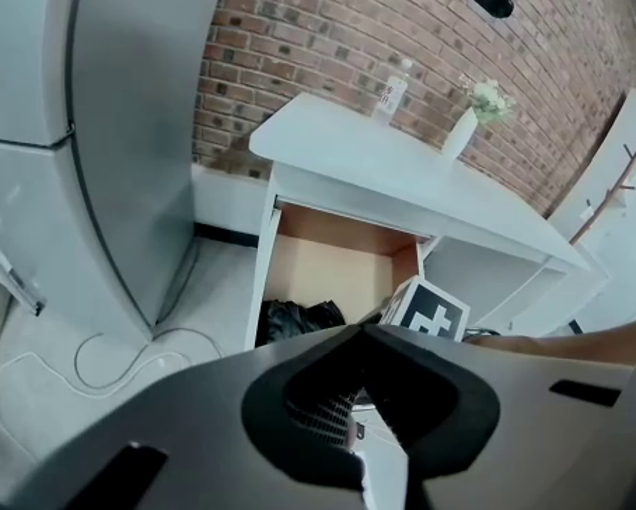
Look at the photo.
> distance from camera to the drawer at pixel column 328, row 271? Measure in cm. Tell me briefly.
42.7 centimeters, roughly.
> Distance of the bottle at pixel column 391, row 90 from the lens? Measure in cm. Tell me briefly.
About 47.8 centimeters.
> Distance from the drawer at pixel column 328, row 271 to the small vase at pixel column 458, row 136? Measure in cm. Answer in a sentence.
It comes to 63.1 centimeters.
> What is the Euclidean distance between the bottle at pixel column 391, row 90 and the spot at pixel column 366, row 180? Measure in cm. Tell me briefly.
Straight line: 49.6 centimeters.
> The spot at pixel column 495, row 227 is how far from the camera? Measure in cm. Answer in a sentence.
It's about 28.1 centimeters away.
> In three-dimensional space, how far apart are the spot at pixel column 495, row 227 and the spot at pixel column 339, row 209? Measure in cm. Tell me briefly.
26.8 centimeters
> Ranking the spot at pixel column 366, row 180 and the small vase at pixel column 458, row 136 by distance from the camera, which comes out farther? Tell me briefly.
The small vase at pixel column 458, row 136, by depth.
